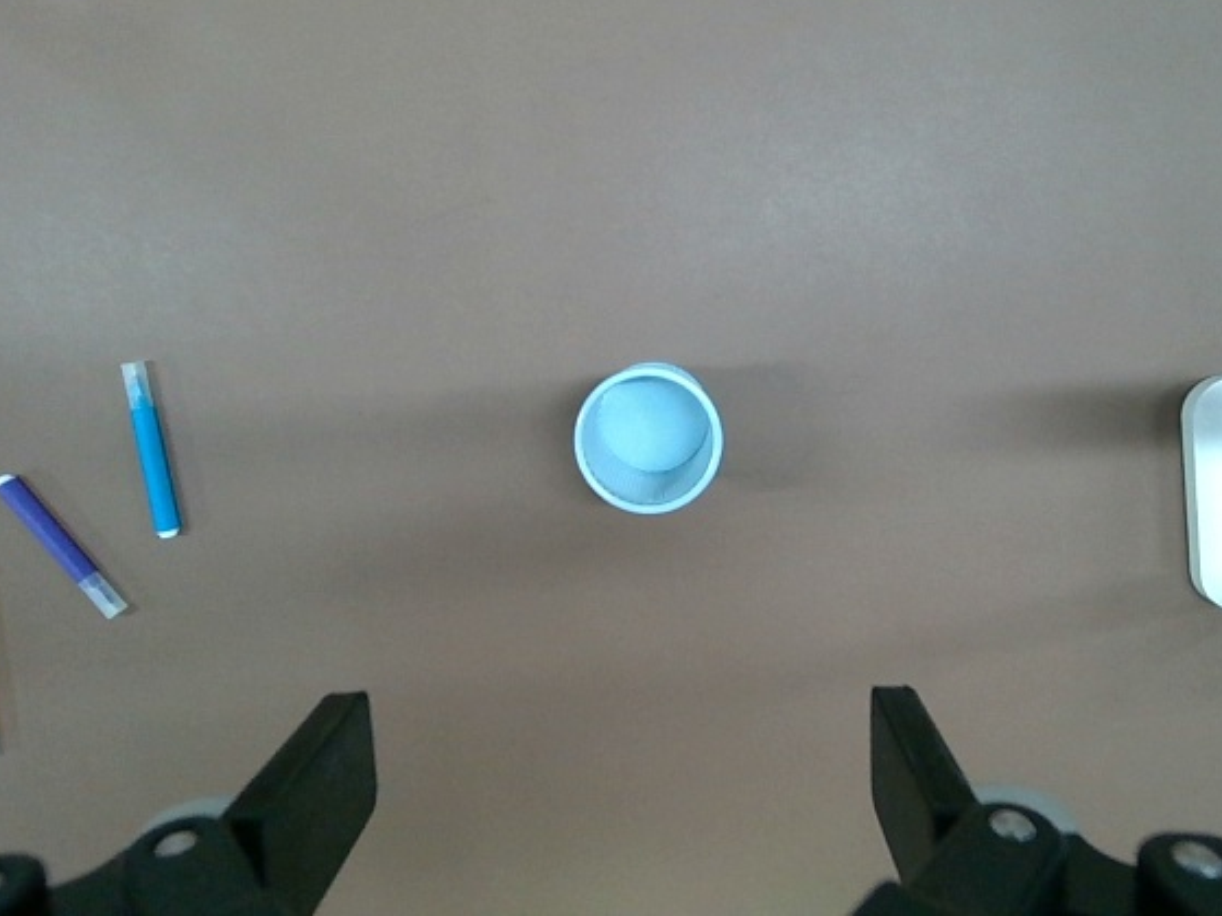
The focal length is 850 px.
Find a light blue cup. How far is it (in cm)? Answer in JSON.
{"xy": [645, 425], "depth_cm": 60.3}
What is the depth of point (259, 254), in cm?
60.4
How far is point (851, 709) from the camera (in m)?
0.633
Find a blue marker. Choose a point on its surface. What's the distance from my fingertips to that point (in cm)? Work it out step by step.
Where the fingertips would meet: at (622, 702), depth ≈ 16.4 cm
Blue marker: at (136, 374), depth ≈ 61.5 cm
Ahead = object depth − fingertip depth = 61.5 − 16.4 = 45.1 cm
Right of the fingertips ≈ -38.7 cm
Down from the fingertips ≈ -7.4 cm
Distance = √(ahead² + right² + down²) = √(45.1² + (-38.7)² + (-7.4)²) = 59.9 cm
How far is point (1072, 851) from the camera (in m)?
0.101
